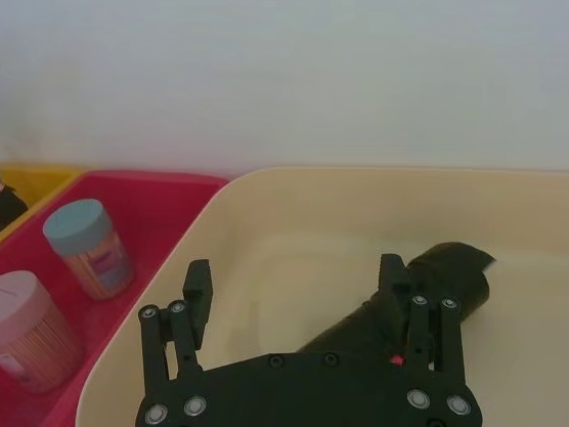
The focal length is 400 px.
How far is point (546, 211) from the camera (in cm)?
28.5
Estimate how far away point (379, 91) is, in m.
0.289
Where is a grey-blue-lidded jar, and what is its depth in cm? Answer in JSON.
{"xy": [79, 231], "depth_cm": 31.7}
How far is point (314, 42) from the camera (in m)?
0.283
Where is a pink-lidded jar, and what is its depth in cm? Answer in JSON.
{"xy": [11, 318], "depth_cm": 25.5}
